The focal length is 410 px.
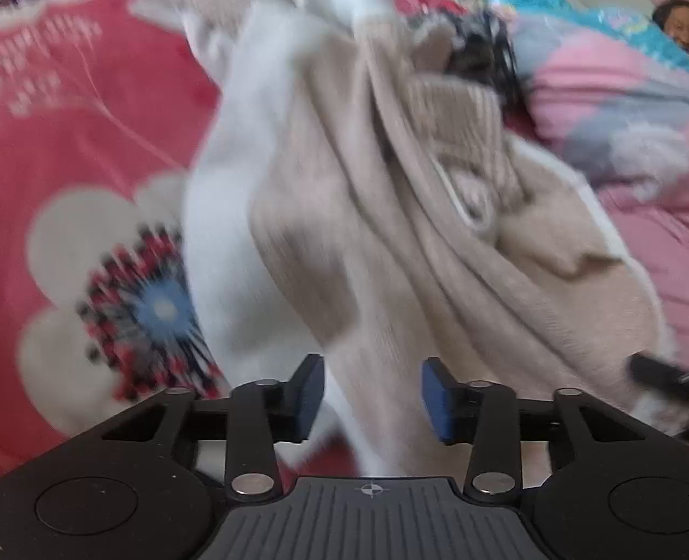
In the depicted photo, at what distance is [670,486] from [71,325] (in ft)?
0.970

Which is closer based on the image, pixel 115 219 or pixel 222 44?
pixel 115 219

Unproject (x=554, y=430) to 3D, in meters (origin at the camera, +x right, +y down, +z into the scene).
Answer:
(0.049, 0.037, 0.084)

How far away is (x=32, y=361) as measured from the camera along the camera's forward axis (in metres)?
0.203

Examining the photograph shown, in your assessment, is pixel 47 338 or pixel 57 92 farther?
pixel 57 92

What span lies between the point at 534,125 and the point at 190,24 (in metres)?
0.556

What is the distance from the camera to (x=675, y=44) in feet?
1.546

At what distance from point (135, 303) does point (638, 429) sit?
0.274 metres

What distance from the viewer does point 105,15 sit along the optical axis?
350 mm

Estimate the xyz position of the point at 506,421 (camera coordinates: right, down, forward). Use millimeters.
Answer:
(36, 32, 82)

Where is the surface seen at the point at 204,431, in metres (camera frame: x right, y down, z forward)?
(-0.034, 0.037, 0.091)

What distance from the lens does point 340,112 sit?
0.325m

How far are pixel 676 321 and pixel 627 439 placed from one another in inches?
15.66

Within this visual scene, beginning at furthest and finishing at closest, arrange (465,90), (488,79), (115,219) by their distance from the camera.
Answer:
1. (488,79)
2. (465,90)
3. (115,219)

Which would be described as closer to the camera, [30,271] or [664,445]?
[664,445]

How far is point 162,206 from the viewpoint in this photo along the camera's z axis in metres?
0.288

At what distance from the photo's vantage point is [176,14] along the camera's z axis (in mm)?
373

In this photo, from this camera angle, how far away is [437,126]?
1.209 feet

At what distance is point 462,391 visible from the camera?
10.3cm

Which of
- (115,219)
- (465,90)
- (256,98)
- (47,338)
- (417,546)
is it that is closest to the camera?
(417,546)

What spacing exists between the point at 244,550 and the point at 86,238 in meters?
0.276

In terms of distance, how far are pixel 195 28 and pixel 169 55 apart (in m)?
0.041

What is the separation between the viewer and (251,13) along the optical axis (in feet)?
1.181
